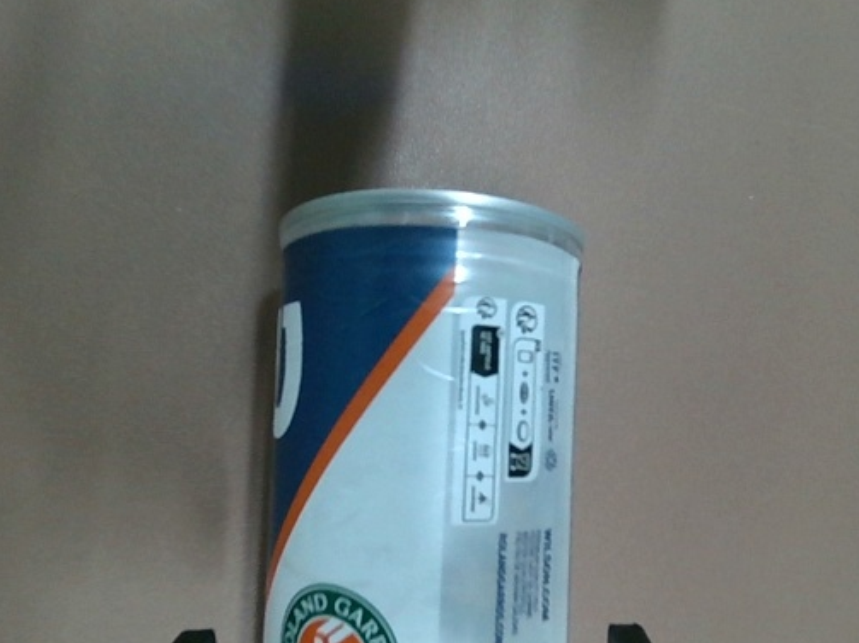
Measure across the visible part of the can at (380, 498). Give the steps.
Real span ~ 6.6 cm
Edge pixels: (274, 495), (570, 506)
Span in pixels = sqrt((570 - 274)**2 + (506 - 495)**2) = 296 px
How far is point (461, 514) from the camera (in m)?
0.133
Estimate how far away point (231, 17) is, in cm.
19.7
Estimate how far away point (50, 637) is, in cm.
17.9
